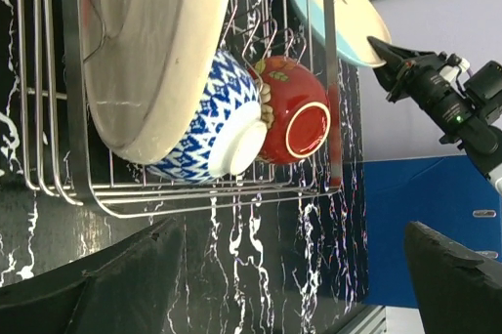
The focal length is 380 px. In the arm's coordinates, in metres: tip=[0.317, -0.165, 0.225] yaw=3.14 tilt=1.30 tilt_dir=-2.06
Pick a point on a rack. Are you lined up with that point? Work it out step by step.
Rack: pixel (86, 176)
Going straight down, the gripper lands at: (22, 229)
Gap right in the image ≈ -0.025 m (as if seen from straight overhead; perspective puts the point's pixel right of the landing spot)
Gap up in the image ≈ 0.024 m
Image right, in the arm's axes = (cos(yaw), sin(yaw)) = (cos(3.14), sin(3.14)) = (-1.000, 0.002)
Image up, in the arm's axes = (-sin(yaw), cos(yaw)) = (-0.002, -1.000)
Move = gap right × image right + gap up × image up = -0.025 × (-1.000, 0.002) + 0.024 × (-0.002, -1.000) = (0.025, -0.024) m
New position = tip + move = (0.317, -0.165) + (0.025, -0.024) = (0.342, -0.189) m
Length of the move = √(0.025² + (-0.024)²) = 0.035 m
Lined up (within 0.02 m)? 0.035 ≥ 0.02, so no
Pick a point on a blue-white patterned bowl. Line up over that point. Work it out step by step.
Blue-white patterned bowl: pixel (221, 144)
Going straight down, the gripper lands at: (22, 229)
Gap right in the image ≈ 0.079 m
Gap up in the image ≈ 0.065 m
Image right, in the arm's axes = (cos(yaw), sin(yaw)) = (cos(3.14), sin(3.14)) = (-1.000, 0.002)
Image up, in the arm's axes = (-sin(yaw), cos(yaw)) = (-0.002, -1.000)
Move = gap right × image right + gap up × image up = 0.079 × (-1.000, 0.002) + 0.065 × (-0.002, -1.000) = (-0.079, -0.065) m
New position = tip + move = (0.317, -0.165) + (-0.079, -0.065) = (0.238, -0.230) m
Length of the move = √((-0.079)² + (-0.065)²) = 0.102 m
Already lined up (within 0.02 m)? 0.102 ≥ 0.02, so no
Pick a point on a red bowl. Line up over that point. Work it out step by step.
Red bowl: pixel (294, 100)
Going straight down, the gripper lands at: (22, 229)
Gap right in the image ≈ 0.168 m
Gap up in the image ≈ 0.127 m
Image right, in the arm's axes = (cos(yaw), sin(yaw)) = (cos(3.14), sin(3.14)) = (-1.000, 0.002)
Image up, in the arm's axes = (-sin(yaw), cos(yaw)) = (-0.002, -1.000)
Move = gap right × image right + gap up × image up = 0.168 × (-1.000, 0.002) + 0.127 × (-0.002, -1.000) = (-0.168, -0.127) m
New position = tip + move = (0.317, -0.165) + (-0.168, -0.127) = (0.149, -0.292) m
Length of the move = √((-0.168)² + (-0.127)²) = 0.211 m
Already lined up (within 0.02 m)? 0.211 ≥ 0.02, so no
